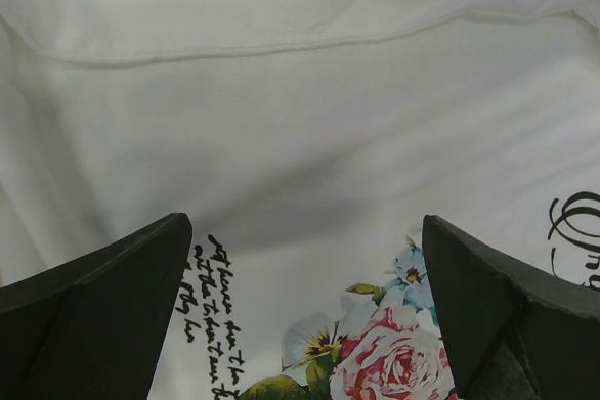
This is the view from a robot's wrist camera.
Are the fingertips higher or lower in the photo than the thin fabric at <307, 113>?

lower

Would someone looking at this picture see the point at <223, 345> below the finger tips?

yes

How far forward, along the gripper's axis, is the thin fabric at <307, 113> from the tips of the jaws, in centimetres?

around 5.6 cm

